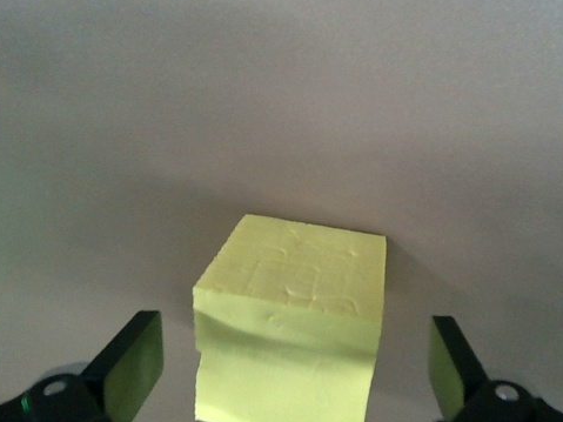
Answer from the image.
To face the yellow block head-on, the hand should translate zero centimetres left and two centimetres up.
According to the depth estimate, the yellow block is fifteen centimetres from the camera.
